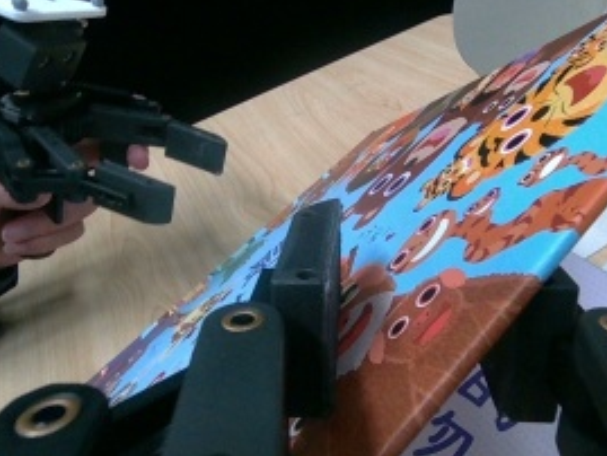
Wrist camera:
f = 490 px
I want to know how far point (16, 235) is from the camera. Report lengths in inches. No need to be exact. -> Point (16, 235) sits about 12 inches away.
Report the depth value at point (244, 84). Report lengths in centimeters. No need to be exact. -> Looks like 83 centimeters.
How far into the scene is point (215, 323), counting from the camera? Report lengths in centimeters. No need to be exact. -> Roughly 7 centimeters from the viewpoint.
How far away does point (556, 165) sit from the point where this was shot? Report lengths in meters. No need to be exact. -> Roughly 0.08 meters from the viewpoint.
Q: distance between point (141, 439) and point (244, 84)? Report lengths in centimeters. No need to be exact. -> Best guess: 81 centimeters.
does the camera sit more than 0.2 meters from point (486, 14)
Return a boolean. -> True
